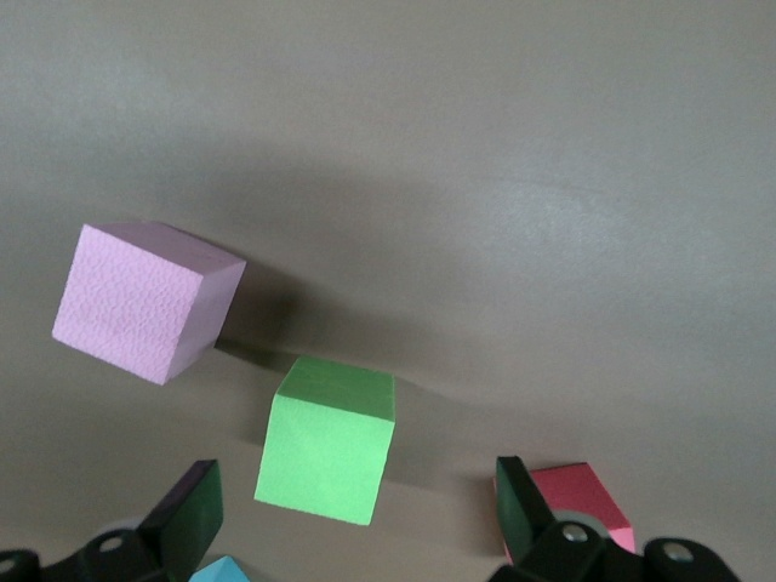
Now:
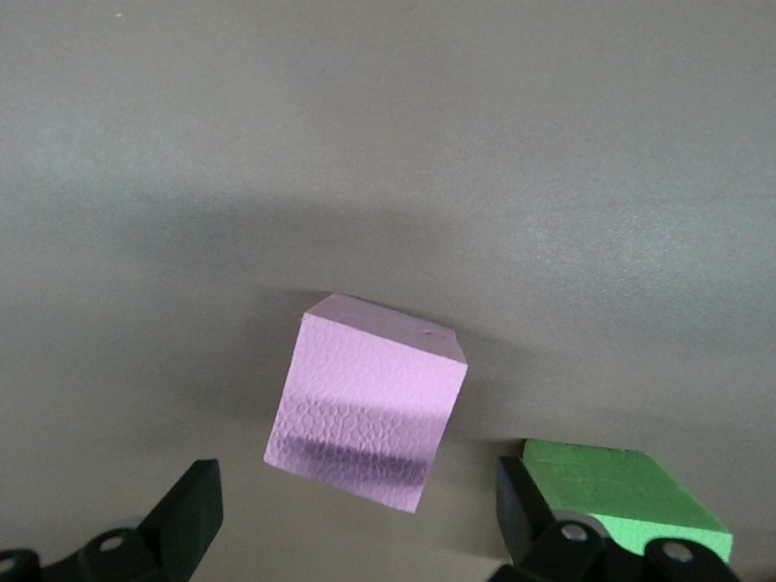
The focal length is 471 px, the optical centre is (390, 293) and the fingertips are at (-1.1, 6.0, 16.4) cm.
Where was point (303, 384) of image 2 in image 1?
[81, 279]
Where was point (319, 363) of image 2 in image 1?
[93, 263]
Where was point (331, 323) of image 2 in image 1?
[103, 234]
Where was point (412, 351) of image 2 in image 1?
[162, 261]
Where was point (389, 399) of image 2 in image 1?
[145, 296]
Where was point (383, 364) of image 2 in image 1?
[141, 269]
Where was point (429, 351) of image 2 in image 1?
[178, 263]
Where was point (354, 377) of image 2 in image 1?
[119, 277]
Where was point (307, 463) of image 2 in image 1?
[83, 340]
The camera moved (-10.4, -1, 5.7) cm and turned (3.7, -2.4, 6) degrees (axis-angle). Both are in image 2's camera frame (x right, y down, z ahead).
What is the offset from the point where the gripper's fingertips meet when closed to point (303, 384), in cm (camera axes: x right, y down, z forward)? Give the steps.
Match in image 1: (81, 279)
Lens distortion: small
Without the rotation = (81, 279) rotated by (-3.7, 2.4, -6) degrees = (110, 340)
Disparity in x = 110 - 303 = -193 px
Pixels from centre = 110 - 390 = -280 px
Depth = (focal length · move right - pixels from centre · move ahead) / disparity = (471 · (-10.4) - (-280) · 5.7) / (-193) = (-4898.4 - (-1596)) / (-193) = -3302.4 / (-193) = 17.1 cm
Right of the camera = (x - centre x) · depth / focal length = (303 - 390) · 17.1 / 471 = -3.2 cm
Down from the camera = (y - centre y) · depth / focal length = (384 - 293) · 17.1 / 471 = 3.3 cm
Offset = (right, down, depth) - fingertips = (-3.2, 3.3, 17.1) - (-1.1, 6.0, 16.4) = (-2.1, -2.7, 0.7) cm
Between the fingers? no
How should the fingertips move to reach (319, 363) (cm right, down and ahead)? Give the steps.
Match in image 1: (93, 263)
Lens distortion: small
Without the rotation = (93, 263) rotated by (-3.7, 2.4, -6) degrees = (120, 323)
Disparity in x = 120 - 319 = -199 px
Pixels from centre = 120 - 390 = -270 px
Depth = (focal length · move right - pixels from centre · move ahead) / disparity = (471 · (-10.4) - (-270) · 5.7) / (-199) = (-4898.4 - (-1539)) / (-199) = -3359.4 / (-199) = 16.9 cm
Right of the camera = (x - centre x) · depth / focal length = (319 - 390) · 16.9 / 471 = -2.5 cm
Down from the camera = (y - centre y) · depth / focal length = (363 - 293) · 16.9 / 471 = 2.5 cm
Offset = (right, down, depth) - fingertips = (-2.5, 2.5, 16.9) - (-1.1, 6.0, 16.4) = (-1.4, -3.5, 0.5) cm
Between the fingers? no
